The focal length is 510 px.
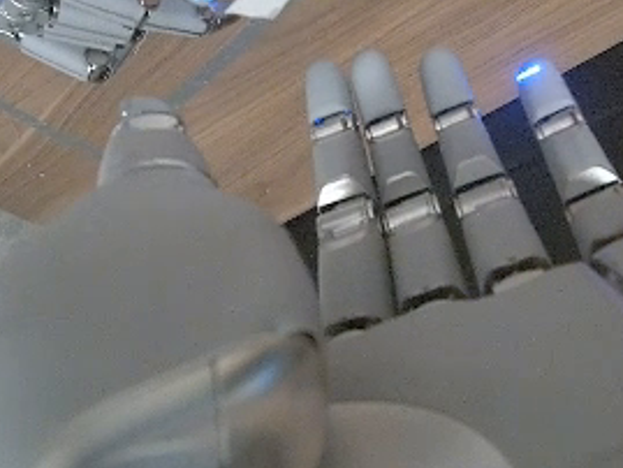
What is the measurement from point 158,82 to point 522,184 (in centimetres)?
40.8

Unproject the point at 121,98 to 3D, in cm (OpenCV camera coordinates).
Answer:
(-21.5, -14.6, 60.4)

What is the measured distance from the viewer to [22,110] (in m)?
0.632

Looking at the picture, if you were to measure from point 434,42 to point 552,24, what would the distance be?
117 mm

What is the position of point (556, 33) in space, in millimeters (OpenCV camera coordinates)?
(249, -186, 482)

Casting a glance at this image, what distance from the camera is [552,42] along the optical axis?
492 millimetres

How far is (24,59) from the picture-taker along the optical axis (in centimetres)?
56.3

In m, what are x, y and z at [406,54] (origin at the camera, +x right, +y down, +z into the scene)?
(0.102, -0.175, 0.521)

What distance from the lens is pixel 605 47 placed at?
49.1cm

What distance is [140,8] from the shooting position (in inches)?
10.32

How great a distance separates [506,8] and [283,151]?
0.314m

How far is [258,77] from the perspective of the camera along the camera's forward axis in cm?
56.1

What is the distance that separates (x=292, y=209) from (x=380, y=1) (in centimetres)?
35.9

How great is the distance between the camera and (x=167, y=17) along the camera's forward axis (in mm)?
275

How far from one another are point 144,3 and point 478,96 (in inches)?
15.96

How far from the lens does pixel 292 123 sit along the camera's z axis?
0.620 m

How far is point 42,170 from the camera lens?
2.379 feet
